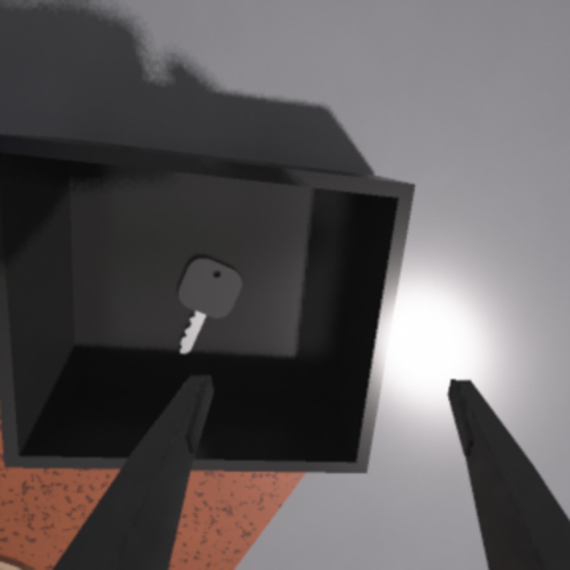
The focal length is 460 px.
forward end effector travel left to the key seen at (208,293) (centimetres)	10.4
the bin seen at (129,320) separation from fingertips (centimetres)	15.3
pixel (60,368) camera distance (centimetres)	21.9
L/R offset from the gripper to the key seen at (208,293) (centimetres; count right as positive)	-6.2
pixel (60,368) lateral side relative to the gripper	left
